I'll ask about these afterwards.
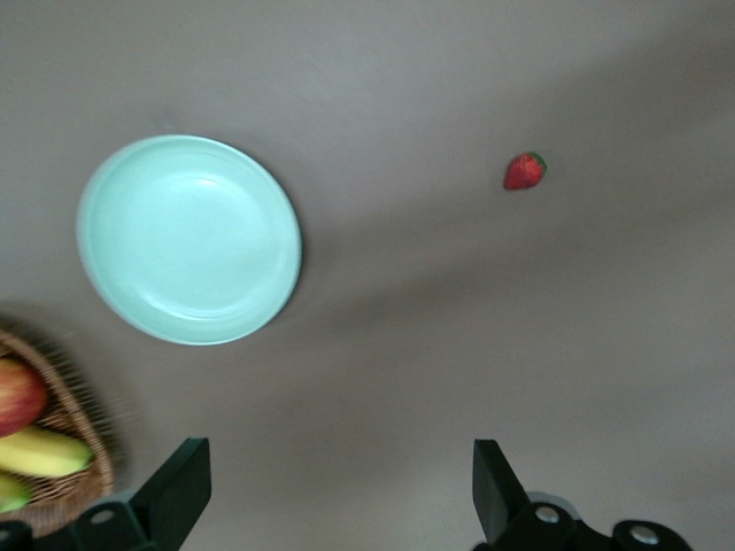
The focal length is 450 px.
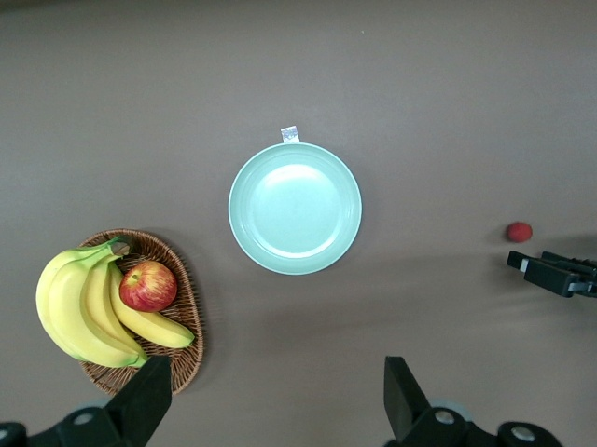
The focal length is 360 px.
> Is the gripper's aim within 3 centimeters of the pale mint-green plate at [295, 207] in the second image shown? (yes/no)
No.
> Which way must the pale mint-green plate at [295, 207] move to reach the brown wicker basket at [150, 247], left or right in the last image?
Left.
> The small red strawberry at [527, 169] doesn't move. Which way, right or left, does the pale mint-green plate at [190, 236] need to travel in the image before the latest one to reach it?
Right.
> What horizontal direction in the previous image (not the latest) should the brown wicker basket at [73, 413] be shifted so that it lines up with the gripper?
Right.
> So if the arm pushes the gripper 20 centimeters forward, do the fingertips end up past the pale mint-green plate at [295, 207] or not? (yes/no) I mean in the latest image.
No.
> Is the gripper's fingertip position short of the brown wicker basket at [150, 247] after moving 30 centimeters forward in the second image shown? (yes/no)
Yes.
